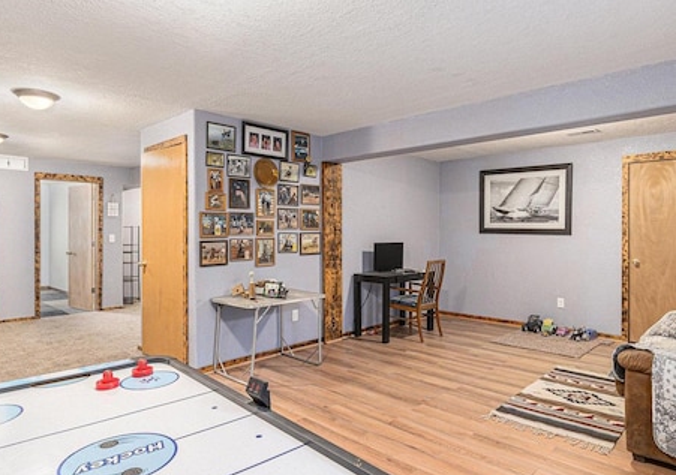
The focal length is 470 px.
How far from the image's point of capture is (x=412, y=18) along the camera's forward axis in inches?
95.4

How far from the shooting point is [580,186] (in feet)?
19.1

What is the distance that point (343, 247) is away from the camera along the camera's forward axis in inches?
220

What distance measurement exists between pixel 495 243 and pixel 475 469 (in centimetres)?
452

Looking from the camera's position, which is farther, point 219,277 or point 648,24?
point 219,277

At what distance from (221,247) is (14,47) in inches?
82.4

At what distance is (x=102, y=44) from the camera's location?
269cm

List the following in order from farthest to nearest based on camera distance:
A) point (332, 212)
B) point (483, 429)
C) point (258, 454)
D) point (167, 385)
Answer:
point (332, 212), point (483, 429), point (167, 385), point (258, 454)

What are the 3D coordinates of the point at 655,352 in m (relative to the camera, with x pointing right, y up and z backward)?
(1.72, -0.63, -2.55)

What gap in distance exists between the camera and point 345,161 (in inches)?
204

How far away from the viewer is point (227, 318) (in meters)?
4.33

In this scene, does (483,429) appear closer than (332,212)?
Yes

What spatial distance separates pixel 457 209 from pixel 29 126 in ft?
17.8

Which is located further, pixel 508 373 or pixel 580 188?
pixel 580 188

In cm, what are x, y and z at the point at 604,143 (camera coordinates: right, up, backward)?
(311, 109, -564)

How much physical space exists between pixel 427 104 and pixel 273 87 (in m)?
1.29

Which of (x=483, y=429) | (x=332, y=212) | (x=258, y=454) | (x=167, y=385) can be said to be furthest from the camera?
(x=332, y=212)

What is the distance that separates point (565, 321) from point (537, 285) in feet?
1.85

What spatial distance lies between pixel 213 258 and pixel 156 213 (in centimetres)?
87

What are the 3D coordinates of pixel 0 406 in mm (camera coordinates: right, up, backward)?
(-1117, -562, -1500)

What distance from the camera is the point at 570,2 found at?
227 cm

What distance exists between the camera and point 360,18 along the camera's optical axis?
7.94 ft

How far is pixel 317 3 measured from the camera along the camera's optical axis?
2.27 metres
